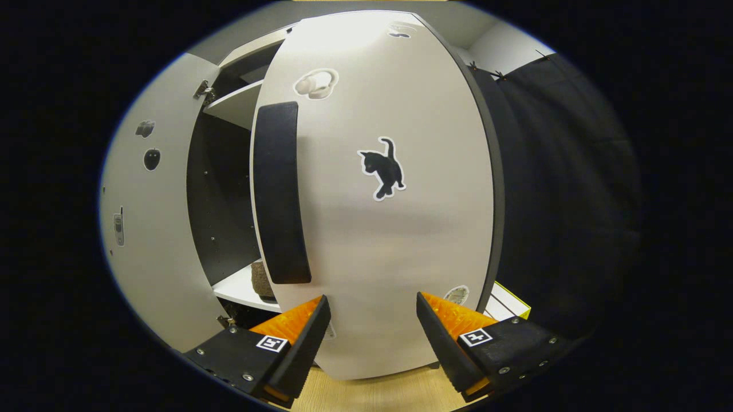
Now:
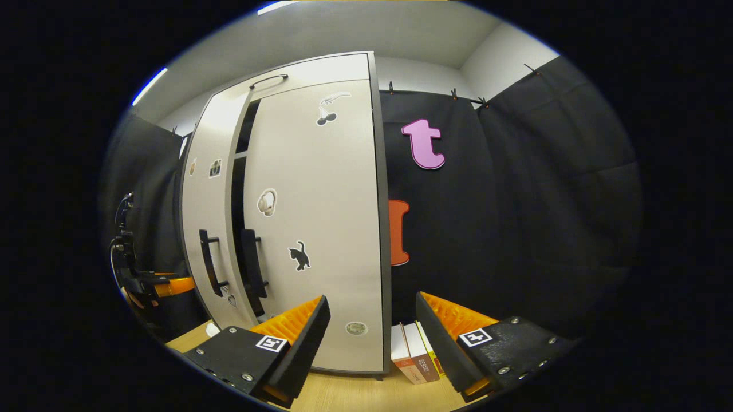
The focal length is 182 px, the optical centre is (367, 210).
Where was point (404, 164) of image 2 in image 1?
hidden
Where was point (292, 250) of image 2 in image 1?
[367, 155]
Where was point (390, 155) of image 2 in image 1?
hidden
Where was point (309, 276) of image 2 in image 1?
[402, 208]
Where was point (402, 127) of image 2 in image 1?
hidden
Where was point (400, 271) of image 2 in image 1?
hidden
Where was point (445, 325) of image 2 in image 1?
on the gripper
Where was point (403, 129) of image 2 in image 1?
hidden
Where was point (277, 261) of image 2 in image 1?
[327, 183]
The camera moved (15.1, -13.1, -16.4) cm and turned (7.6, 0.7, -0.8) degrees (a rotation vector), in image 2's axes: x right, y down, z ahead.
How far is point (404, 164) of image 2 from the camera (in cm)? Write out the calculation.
Same point in image 1: hidden, so can't triangulate
Depth ≈ 88.1 cm
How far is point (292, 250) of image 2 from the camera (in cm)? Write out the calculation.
Same point in image 1: (367, 155)
Lens distortion: too large to triangulate
Depth ≈ 33.9 cm
